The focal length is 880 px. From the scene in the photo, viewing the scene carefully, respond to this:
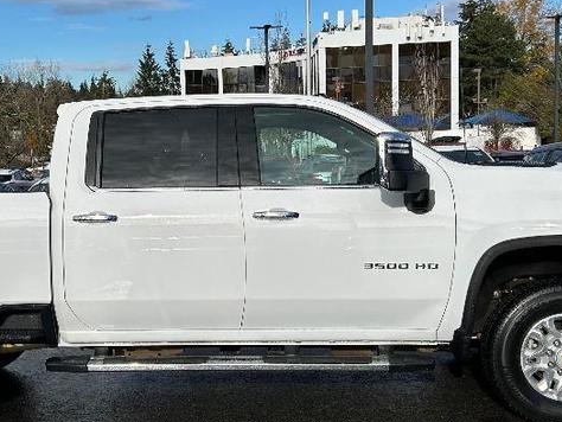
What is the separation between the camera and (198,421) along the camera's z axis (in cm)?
562

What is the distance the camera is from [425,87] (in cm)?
4166

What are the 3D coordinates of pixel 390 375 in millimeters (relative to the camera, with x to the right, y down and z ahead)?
(813, 1228, 6642)

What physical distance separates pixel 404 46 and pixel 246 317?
5378cm

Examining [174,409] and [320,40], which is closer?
[174,409]

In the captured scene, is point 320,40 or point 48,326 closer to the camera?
point 48,326

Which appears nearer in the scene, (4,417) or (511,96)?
(4,417)

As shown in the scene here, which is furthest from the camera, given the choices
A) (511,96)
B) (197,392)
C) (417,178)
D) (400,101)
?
(511,96)

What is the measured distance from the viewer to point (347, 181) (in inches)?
207

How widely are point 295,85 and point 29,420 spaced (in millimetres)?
45915

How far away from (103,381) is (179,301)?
1.87 m

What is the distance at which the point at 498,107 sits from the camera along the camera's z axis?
68471mm

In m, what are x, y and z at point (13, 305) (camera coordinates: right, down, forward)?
(-1.61, 0.57, 5.17)

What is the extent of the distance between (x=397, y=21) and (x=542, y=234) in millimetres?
55353

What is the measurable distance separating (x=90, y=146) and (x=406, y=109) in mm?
46079

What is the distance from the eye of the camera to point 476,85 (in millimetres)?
75422

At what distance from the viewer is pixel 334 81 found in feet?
175

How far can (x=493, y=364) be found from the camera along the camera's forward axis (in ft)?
17.5

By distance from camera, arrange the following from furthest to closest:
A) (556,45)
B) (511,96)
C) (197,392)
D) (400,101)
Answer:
(511,96) → (400,101) → (556,45) → (197,392)

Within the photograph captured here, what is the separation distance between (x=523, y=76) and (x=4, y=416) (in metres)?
66.5

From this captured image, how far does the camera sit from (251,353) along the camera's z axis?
536 centimetres

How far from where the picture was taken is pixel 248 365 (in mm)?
5134

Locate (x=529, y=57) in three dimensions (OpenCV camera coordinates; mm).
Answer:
(21280, -13236, 77606)
